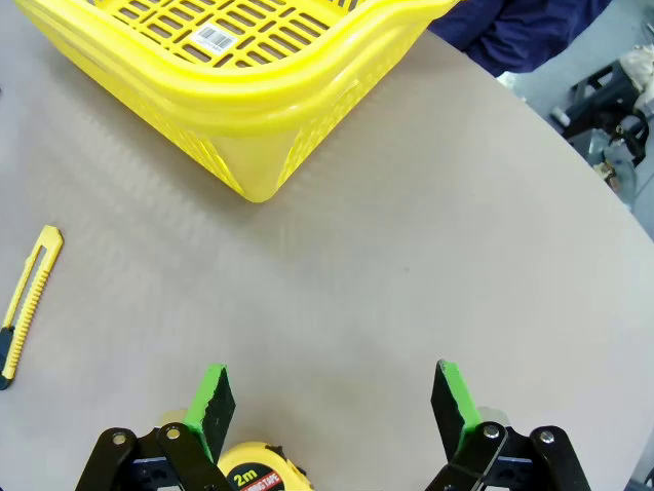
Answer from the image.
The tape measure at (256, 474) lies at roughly 8.0 in from the camera.
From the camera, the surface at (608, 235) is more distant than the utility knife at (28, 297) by 3.5 in.
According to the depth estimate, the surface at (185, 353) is 9.2 in from the camera.
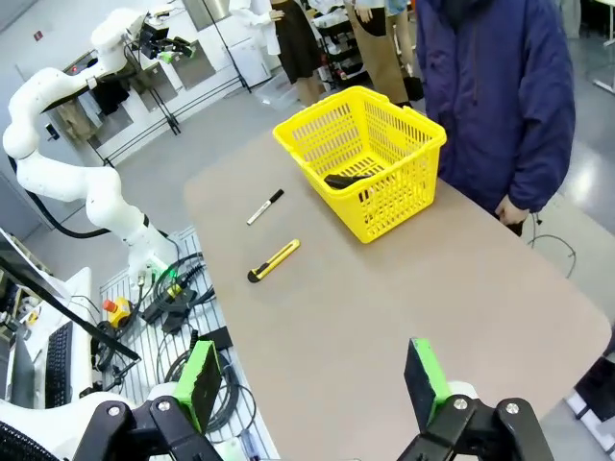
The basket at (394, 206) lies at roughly 26.7 in from the camera.
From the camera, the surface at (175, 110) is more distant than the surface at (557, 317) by 134.5 in.
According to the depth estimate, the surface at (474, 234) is 25.9 in from the camera.
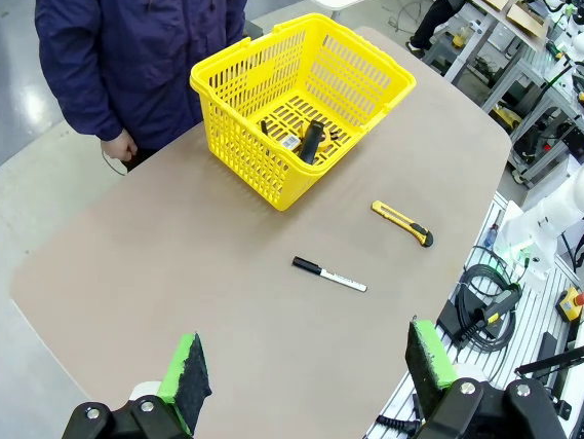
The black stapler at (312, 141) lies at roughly 26.3 in from the camera.
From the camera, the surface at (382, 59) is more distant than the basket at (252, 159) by 3.5 in.
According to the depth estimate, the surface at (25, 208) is 54.3 in from the camera.
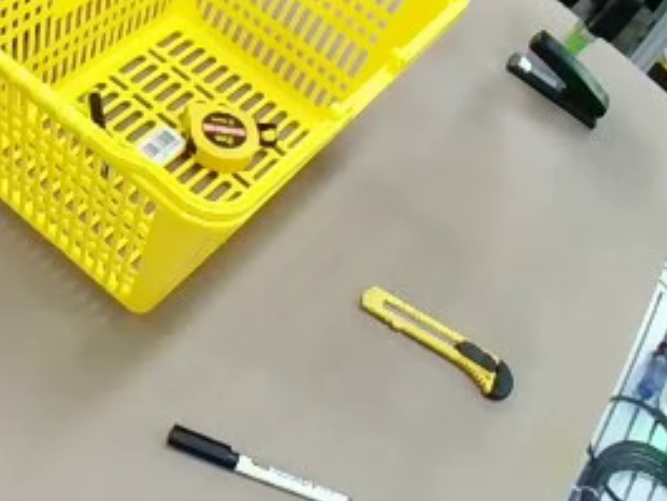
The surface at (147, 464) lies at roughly 23.2 in from the camera.
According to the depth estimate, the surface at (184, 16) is 32.2 in from the camera.
